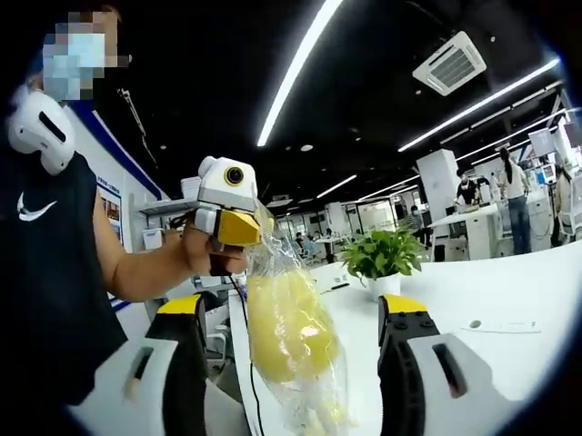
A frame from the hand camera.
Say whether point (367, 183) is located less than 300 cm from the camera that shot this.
no
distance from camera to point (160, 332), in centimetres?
5.9 cm
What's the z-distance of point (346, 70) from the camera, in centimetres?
168.4 cm
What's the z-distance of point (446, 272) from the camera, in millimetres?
740 mm
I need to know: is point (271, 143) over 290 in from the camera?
no
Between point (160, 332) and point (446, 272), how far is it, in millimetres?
1141 mm
